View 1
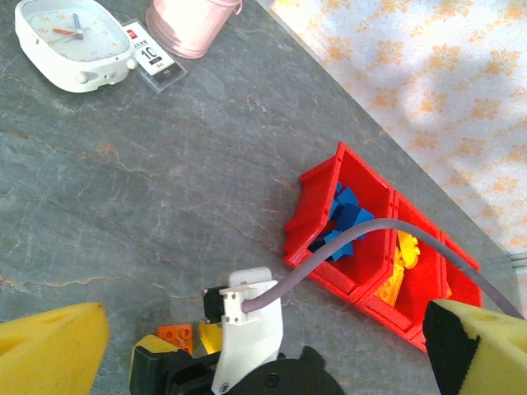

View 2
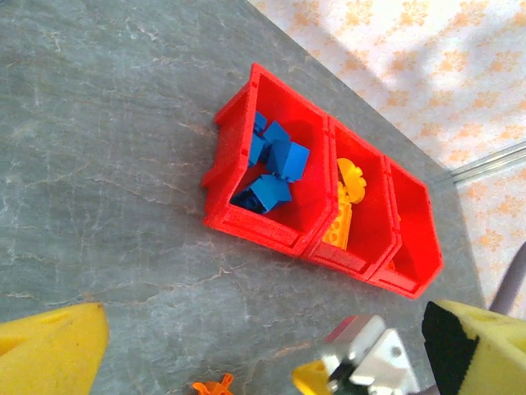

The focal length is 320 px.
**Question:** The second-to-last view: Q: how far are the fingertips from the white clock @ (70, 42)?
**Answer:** approx 34.6 cm

